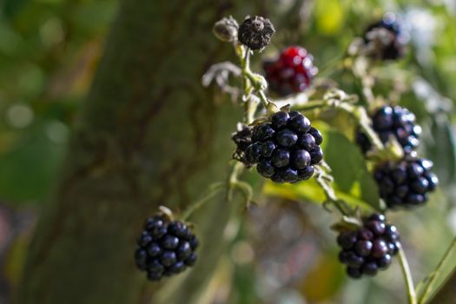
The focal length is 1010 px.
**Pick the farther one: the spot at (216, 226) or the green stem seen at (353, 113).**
spot at (216, 226)

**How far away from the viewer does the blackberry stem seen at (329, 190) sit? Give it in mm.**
286

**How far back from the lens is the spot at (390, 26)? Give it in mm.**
373

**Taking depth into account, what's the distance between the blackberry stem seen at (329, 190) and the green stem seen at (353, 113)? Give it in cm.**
3.5

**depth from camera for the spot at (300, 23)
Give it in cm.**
37.8

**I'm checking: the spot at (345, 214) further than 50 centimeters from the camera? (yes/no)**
No.

